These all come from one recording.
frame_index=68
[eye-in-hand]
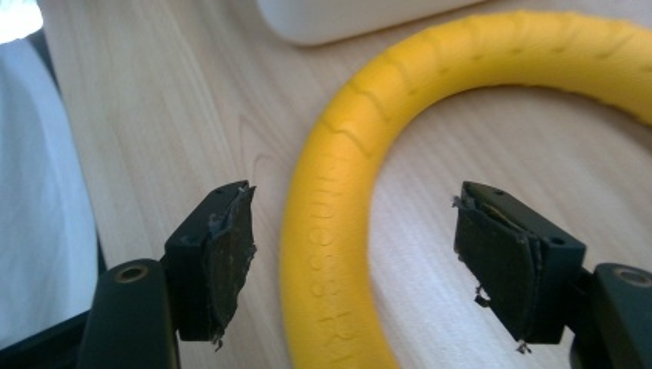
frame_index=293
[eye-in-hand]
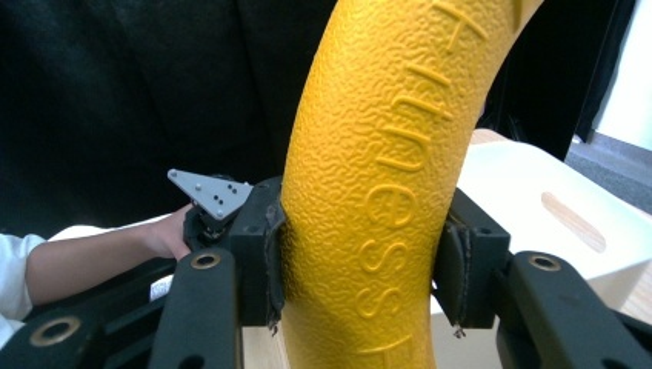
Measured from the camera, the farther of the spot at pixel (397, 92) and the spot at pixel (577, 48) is the spot at pixel (577, 48).
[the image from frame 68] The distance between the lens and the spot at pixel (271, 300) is 0.17 metres.
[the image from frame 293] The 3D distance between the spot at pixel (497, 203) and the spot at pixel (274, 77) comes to 1.02 metres.
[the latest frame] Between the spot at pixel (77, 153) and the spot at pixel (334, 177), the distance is 1.43 metres.
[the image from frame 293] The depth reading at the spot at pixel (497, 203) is 0.41 metres.
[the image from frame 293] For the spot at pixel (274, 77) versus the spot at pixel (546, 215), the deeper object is the spot at pixel (274, 77).
